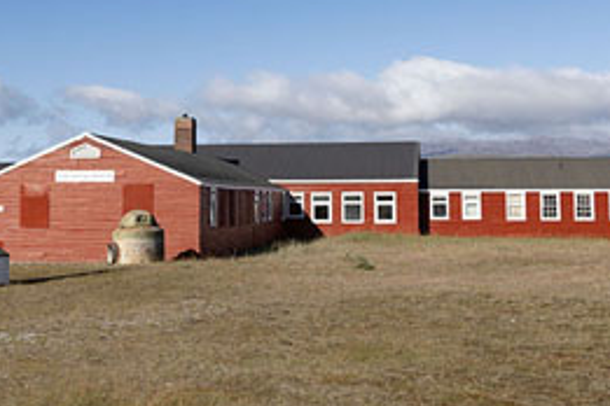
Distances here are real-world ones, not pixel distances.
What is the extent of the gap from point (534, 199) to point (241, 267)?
24.9 m

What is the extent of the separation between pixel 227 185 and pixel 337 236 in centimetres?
1244

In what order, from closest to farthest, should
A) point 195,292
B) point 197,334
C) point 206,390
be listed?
point 206,390 < point 197,334 < point 195,292

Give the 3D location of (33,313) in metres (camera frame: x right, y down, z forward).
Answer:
(-6.32, 2.59, 20.61)

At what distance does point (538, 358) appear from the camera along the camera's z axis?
15.6m

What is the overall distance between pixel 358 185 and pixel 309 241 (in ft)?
15.6

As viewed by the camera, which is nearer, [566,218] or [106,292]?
[106,292]

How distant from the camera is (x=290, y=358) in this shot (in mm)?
15219

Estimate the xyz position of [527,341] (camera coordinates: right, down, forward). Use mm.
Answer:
(4045, 2525, 17202)

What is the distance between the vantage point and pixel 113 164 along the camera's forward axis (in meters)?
38.4

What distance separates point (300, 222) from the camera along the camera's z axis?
177ft

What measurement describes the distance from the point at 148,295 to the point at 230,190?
1799 centimetres

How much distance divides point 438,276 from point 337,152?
27491 millimetres

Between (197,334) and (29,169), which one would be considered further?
(29,169)

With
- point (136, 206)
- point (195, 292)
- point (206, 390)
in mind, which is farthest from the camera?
point (136, 206)

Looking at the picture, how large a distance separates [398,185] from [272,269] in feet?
69.7

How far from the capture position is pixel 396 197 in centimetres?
5291

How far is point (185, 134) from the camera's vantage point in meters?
55.9

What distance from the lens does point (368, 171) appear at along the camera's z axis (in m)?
54.1

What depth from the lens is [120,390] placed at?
12.3m

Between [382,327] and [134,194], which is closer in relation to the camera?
[382,327]

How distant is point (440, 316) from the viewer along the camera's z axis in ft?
67.3

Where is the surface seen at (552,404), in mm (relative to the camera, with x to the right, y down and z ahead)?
(3182, 2597, 12243)
